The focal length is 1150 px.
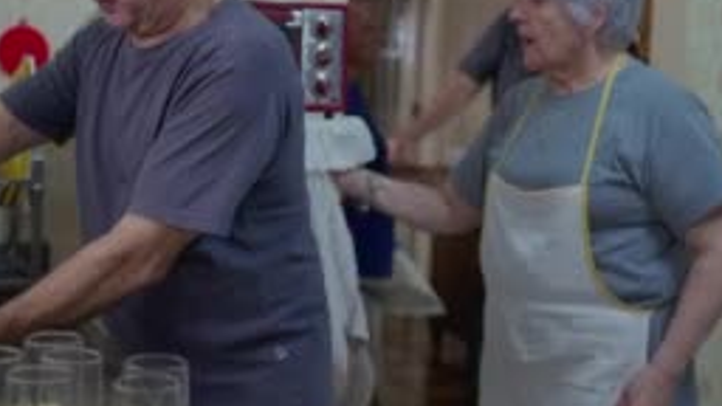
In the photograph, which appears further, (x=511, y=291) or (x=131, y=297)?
(x=511, y=291)

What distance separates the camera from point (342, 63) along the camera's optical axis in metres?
2.48

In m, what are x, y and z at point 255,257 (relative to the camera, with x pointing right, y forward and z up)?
(-0.14, 1.47, -0.07)

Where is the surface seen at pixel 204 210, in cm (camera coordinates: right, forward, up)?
(-18, 134, -1)

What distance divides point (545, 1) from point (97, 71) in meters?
0.72

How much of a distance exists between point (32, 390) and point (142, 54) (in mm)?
628

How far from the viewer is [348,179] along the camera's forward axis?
7.70 feet

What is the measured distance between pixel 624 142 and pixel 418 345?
11.5 ft

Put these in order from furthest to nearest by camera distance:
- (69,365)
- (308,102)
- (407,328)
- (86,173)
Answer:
(407,328), (308,102), (86,173), (69,365)

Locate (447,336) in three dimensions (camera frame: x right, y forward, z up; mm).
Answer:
(367, 5084, -582)

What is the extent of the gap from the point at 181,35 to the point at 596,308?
0.83 meters

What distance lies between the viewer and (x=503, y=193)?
6.47 ft

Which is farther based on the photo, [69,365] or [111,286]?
[111,286]

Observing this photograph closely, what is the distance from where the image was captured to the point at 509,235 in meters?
1.96

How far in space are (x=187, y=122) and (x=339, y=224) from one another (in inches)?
44.7

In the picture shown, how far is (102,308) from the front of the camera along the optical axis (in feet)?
4.40

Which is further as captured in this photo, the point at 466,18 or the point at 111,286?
the point at 466,18

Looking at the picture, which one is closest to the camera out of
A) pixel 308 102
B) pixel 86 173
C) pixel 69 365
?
pixel 69 365

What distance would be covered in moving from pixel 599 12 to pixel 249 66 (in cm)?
68

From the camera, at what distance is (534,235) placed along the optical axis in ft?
6.27

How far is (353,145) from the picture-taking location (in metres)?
2.51

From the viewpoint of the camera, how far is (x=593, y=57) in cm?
188

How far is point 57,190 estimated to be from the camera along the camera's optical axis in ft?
7.48
